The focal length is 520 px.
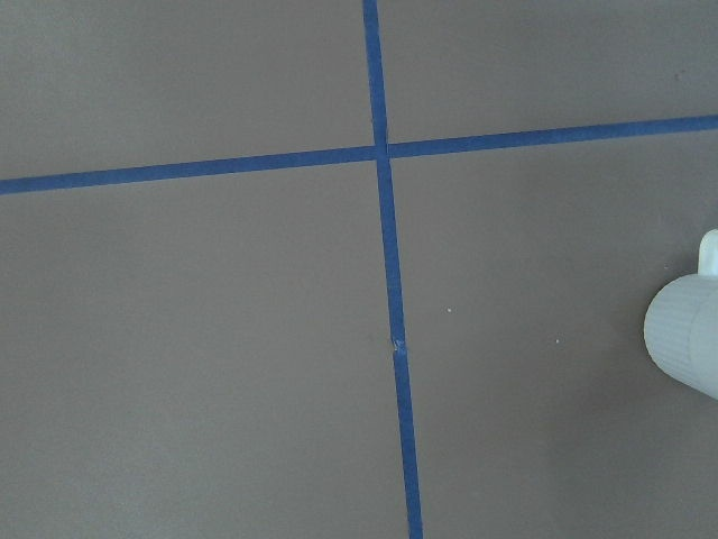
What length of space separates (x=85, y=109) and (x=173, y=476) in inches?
10.32

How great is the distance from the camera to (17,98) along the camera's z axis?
0.356m

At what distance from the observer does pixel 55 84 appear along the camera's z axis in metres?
0.356

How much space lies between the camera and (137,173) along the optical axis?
359 millimetres

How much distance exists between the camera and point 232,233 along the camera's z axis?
361mm

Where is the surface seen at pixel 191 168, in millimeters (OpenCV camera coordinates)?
(-116, -71, 359)

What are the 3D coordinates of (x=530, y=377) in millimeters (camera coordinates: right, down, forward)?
(120, 74, 367)

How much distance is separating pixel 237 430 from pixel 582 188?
0.294 meters

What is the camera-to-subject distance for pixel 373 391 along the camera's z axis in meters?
0.367

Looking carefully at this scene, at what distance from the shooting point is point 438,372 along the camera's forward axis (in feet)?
1.203

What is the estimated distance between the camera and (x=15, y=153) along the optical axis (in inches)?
14.08

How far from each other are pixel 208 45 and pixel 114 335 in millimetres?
209

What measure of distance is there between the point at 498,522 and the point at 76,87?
42.3 centimetres

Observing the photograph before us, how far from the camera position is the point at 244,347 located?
1.197 ft

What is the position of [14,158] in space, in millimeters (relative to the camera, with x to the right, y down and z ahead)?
(-238, -78, 358)

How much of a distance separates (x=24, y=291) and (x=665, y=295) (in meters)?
0.440

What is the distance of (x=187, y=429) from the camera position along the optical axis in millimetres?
367

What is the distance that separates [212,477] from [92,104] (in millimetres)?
272
